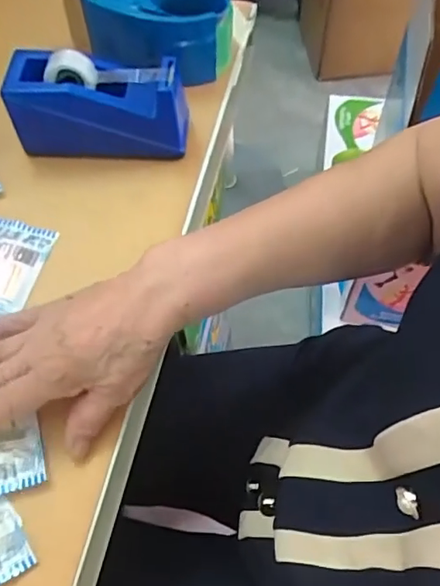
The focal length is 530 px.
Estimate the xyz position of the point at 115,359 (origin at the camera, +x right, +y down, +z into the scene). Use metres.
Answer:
(-0.067, 0.044, 0.337)

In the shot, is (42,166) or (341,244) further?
(42,166)

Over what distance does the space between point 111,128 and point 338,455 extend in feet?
1.101

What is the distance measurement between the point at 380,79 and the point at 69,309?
1383 millimetres

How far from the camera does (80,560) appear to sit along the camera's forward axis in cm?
33.6

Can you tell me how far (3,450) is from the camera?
0.349 metres

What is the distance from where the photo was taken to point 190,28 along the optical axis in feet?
1.674

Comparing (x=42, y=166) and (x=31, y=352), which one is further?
(x=42, y=166)

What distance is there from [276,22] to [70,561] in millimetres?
1611

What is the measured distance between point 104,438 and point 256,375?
0.209m

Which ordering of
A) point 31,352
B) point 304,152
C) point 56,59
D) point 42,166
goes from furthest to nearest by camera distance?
point 304,152 → point 42,166 → point 56,59 → point 31,352

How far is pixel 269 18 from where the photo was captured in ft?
5.194

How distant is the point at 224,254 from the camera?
0.359 m

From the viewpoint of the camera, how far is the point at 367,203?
37.4 cm

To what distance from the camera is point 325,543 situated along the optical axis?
300 mm

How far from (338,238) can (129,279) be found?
0.485 ft

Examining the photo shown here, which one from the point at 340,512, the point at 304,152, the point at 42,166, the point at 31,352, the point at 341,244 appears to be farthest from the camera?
the point at 304,152

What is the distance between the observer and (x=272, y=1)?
1.583 meters

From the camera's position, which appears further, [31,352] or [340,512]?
[31,352]

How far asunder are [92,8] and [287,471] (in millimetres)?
455

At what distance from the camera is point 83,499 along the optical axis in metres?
0.347

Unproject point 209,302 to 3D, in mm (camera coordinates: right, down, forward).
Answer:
(-7, 8, 357)

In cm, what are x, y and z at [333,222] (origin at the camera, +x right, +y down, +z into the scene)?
(7.9, -4.7, 37.5)
